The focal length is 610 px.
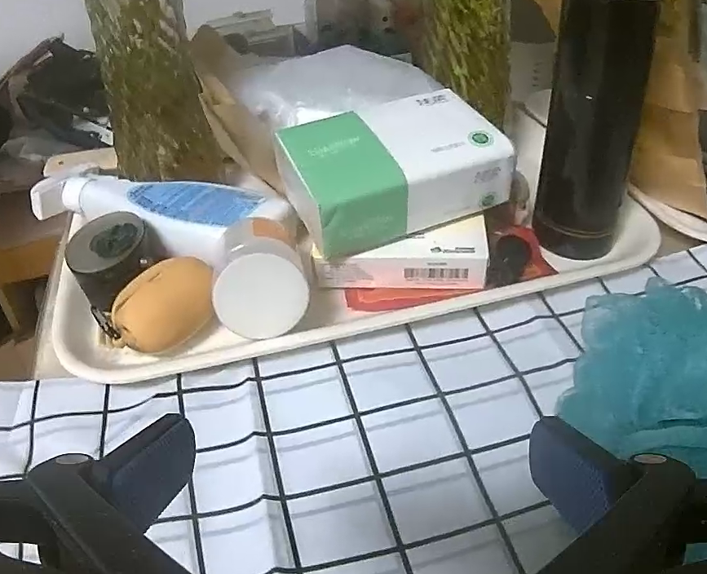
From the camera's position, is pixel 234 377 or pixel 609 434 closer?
pixel 609 434

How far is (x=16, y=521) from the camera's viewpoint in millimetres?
82

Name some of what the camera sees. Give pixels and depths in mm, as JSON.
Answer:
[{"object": "puff", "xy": [684, 377], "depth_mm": 209}, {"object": "cream tray", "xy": [74, 363], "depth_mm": 330}, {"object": "black flask", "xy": [596, 83], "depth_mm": 338}]

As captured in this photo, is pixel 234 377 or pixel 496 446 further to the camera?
pixel 234 377

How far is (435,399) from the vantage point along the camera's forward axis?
0.32 m

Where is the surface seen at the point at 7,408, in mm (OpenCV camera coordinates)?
(-206, 73, 314)

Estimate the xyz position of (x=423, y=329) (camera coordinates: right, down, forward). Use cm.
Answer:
(4.2, 2.6, 36.3)

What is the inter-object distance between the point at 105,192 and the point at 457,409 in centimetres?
30.0

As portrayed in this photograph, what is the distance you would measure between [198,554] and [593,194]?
325 millimetres

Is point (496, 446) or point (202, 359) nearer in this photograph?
point (496, 446)

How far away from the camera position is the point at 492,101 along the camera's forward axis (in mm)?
472

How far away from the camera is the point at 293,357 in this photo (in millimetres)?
348

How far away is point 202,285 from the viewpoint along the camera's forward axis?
1.125ft

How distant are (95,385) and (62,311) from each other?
0.07 metres

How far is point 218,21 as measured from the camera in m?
0.81

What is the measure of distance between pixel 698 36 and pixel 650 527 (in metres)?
0.61

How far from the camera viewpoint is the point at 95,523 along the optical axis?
0.249 ft

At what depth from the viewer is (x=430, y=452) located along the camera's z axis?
294mm
